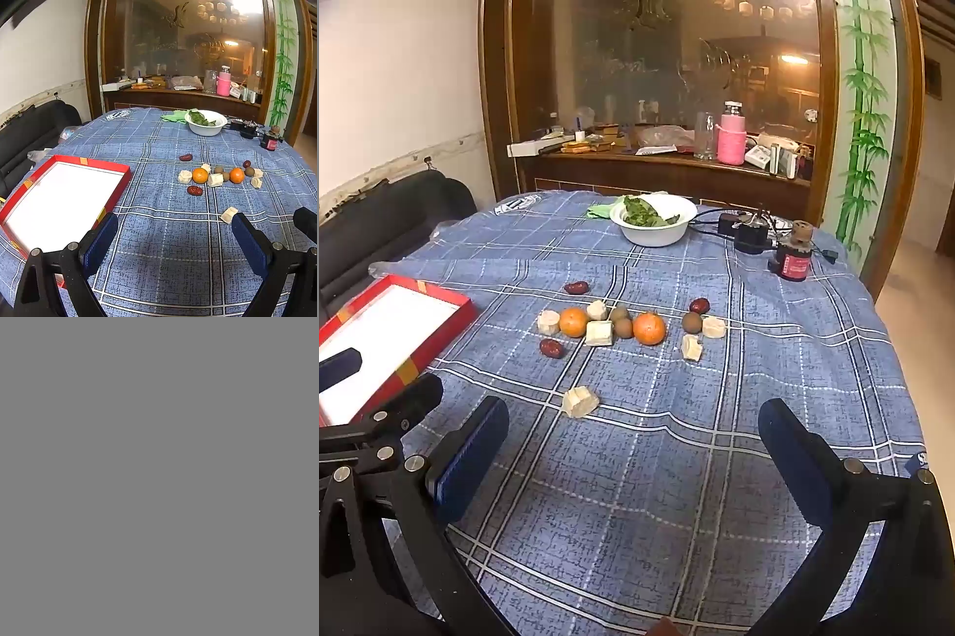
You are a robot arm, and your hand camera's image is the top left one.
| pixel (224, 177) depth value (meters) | 0.290 |
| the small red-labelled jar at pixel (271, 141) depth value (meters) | 0.398 |
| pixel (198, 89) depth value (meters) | 0.883 |
